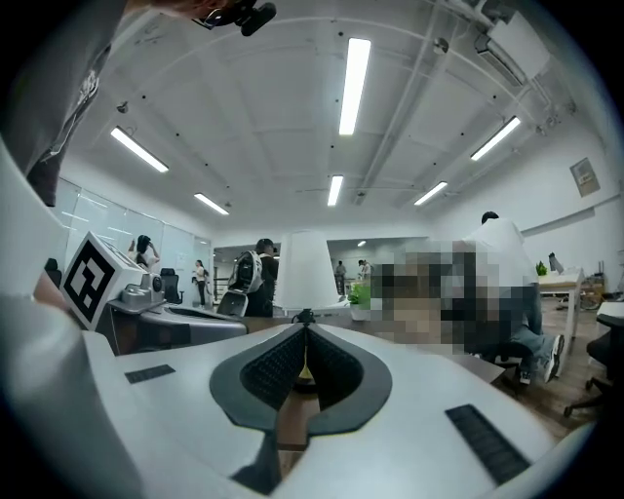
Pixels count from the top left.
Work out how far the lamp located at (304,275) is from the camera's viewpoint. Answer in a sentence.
It's 1.0 ft away.
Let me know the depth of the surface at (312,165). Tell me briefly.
Looks like 9.8 ft.
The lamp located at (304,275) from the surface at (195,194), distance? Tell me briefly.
11.3 ft or so.
